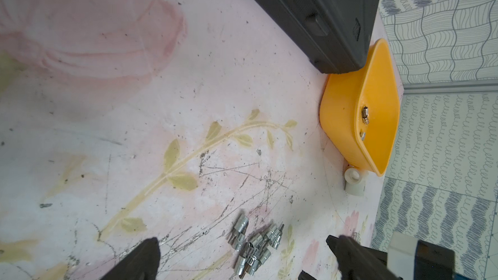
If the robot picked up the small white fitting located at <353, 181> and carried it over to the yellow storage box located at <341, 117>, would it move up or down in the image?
up

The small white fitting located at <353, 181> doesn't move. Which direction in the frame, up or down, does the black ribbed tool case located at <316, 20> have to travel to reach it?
down

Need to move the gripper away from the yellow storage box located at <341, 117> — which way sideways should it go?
left

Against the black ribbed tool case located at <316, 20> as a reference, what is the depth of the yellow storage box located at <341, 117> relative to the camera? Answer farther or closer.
farther

